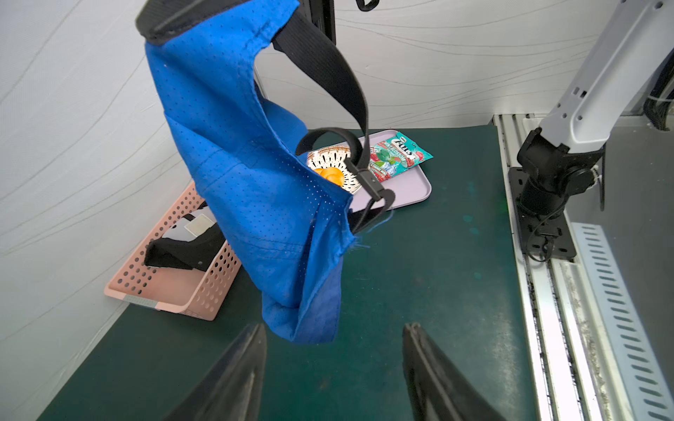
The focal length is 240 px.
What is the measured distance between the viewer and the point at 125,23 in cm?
47.5

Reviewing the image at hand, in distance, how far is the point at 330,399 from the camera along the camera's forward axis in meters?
0.33

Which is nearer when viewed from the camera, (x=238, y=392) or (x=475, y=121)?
(x=238, y=392)

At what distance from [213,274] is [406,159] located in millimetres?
466

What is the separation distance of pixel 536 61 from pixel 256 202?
701 millimetres

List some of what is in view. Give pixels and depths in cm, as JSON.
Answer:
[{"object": "cap", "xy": [248, 183], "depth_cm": 14.8}]

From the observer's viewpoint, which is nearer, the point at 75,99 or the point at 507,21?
the point at 75,99

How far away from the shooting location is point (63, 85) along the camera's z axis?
40.3 centimetres

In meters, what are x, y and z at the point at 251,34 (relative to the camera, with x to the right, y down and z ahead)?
(-0.036, -0.070, 0.105)

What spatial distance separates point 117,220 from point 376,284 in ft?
1.78

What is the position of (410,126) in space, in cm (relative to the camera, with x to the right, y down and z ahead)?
(24.2, -22.6, 73.4)

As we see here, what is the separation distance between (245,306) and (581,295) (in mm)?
538

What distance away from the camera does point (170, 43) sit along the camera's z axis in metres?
0.10

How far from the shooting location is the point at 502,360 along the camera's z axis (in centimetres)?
31.6

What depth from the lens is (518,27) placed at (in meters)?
0.50

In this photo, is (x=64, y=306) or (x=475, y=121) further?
(x=475, y=121)

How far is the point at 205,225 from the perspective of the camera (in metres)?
0.54

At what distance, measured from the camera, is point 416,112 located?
70.0 cm
